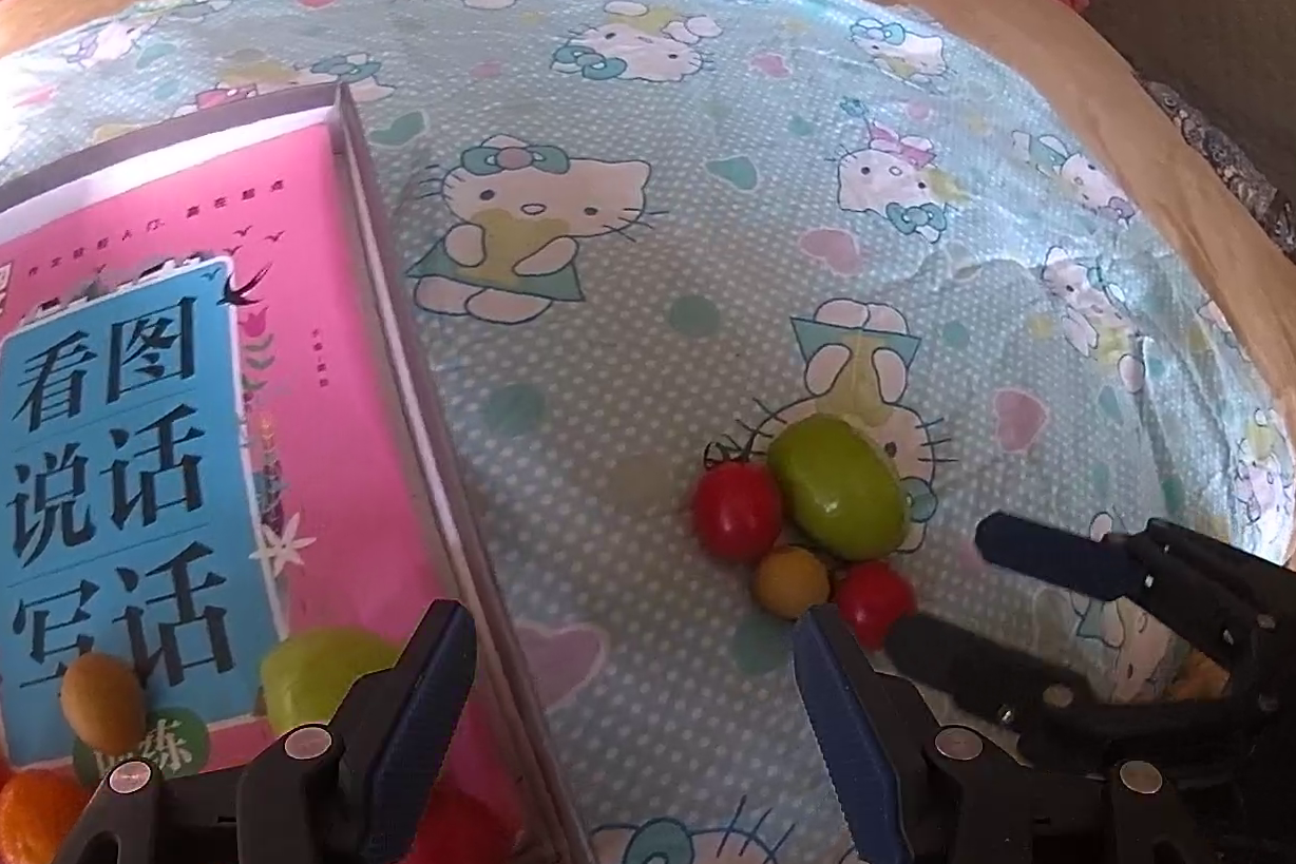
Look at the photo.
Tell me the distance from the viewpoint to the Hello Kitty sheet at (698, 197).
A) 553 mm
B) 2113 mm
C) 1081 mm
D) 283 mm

D

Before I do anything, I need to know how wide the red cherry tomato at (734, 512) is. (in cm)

2.8 cm

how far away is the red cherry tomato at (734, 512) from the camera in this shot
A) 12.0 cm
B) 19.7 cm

B

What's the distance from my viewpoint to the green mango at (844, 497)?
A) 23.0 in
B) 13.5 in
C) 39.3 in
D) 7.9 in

D

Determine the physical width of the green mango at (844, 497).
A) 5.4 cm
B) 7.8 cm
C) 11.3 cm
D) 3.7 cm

D

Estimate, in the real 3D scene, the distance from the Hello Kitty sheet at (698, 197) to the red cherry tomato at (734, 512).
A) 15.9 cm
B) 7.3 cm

A

